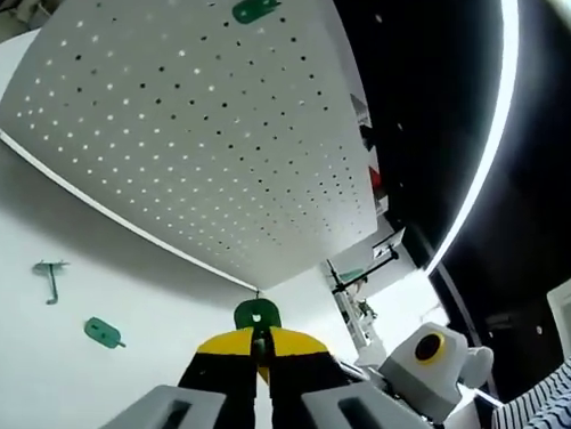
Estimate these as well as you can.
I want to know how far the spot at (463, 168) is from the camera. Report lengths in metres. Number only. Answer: 2.381
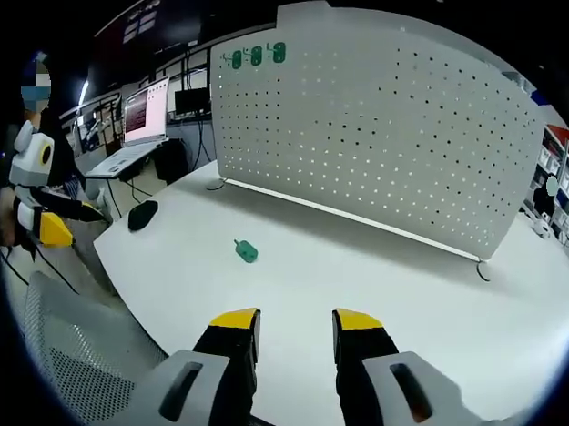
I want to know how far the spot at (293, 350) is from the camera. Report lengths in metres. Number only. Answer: 0.177
